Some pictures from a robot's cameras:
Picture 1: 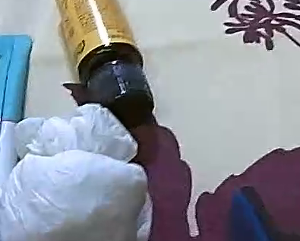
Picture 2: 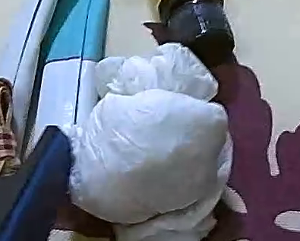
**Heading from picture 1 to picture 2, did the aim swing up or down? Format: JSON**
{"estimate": "down"}

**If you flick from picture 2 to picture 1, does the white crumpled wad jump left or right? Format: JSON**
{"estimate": "left"}

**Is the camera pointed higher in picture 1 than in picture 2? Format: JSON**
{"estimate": "yes"}

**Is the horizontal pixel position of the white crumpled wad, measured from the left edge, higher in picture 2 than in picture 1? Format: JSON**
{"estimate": "yes"}

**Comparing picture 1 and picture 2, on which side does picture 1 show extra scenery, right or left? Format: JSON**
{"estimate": "right"}

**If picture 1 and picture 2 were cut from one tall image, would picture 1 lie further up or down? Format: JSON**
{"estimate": "up"}

